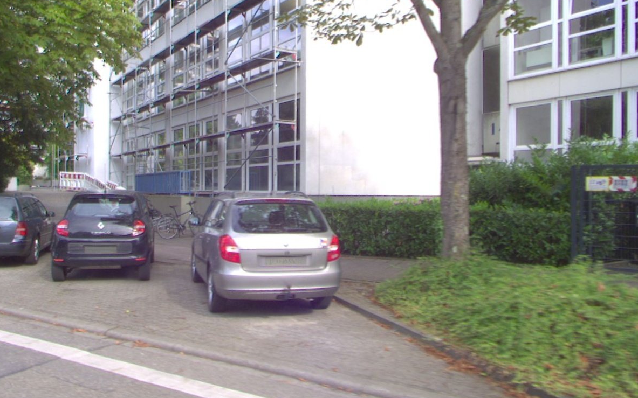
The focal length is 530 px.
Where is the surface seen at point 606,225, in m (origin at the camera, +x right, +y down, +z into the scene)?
(5.88, 0.52, 11.60)

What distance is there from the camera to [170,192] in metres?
20.0

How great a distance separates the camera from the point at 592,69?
52.9 feet

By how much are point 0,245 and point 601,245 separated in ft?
39.2

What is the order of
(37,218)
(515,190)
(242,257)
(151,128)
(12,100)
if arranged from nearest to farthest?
(242,257)
(37,218)
(515,190)
(12,100)
(151,128)

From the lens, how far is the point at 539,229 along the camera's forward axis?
35.5ft

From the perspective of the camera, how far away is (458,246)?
7108 millimetres

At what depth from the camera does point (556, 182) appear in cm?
1157

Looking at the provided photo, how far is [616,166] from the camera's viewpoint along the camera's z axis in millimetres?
11562

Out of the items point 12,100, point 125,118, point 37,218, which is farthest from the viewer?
point 125,118

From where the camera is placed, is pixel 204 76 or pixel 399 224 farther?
pixel 204 76

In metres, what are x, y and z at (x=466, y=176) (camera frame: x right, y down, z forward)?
(1.89, -0.28, 7.12)

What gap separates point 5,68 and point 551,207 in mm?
13663

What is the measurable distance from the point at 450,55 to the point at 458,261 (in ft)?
8.41

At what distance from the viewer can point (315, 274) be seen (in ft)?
20.4

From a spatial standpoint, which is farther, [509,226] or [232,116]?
[232,116]

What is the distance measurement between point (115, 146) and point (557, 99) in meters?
23.0

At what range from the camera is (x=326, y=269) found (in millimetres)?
6409

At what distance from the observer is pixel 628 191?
994 cm

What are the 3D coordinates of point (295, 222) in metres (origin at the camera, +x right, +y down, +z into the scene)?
(-0.38, 0.35, 8.13)

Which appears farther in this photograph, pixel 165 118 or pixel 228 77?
pixel 165 118

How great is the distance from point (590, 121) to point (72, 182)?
25251 millimetres

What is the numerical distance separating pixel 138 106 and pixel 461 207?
70.9 feet
